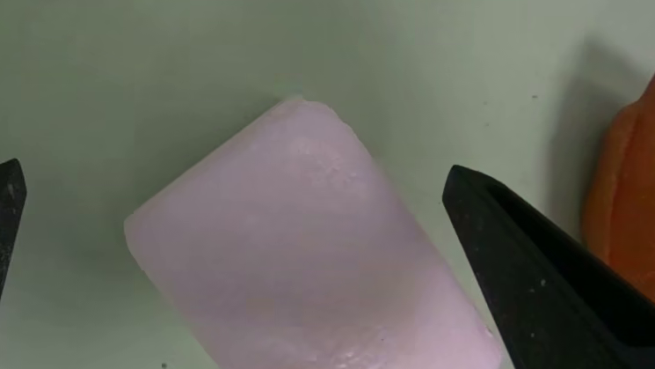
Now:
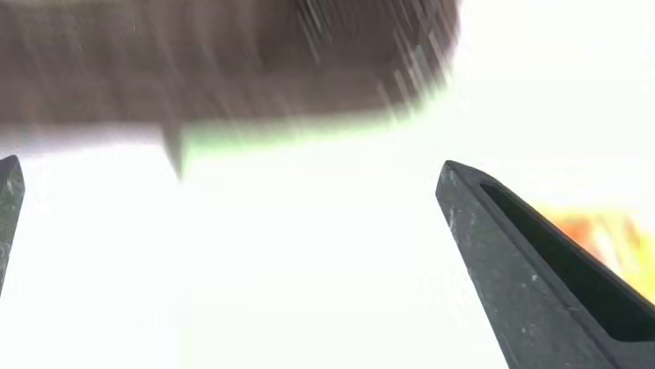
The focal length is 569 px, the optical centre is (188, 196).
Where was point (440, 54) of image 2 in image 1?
out of view
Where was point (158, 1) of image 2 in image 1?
out of view
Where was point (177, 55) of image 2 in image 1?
out of view
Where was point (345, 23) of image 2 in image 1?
out of view
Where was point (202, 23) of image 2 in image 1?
out of view
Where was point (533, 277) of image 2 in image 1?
on the gripper
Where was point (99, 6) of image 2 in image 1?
out of view
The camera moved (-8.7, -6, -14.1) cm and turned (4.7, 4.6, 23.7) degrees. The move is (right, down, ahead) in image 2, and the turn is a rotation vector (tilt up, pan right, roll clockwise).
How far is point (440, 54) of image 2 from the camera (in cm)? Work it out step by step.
In image 1: out of view, so can't triangulate
Estimated depth ≈ 20.9 cm
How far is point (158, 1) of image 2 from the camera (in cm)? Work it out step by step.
In image 1: out of view, so can't triangulate
Estimated depth ≈ 28.8 cm
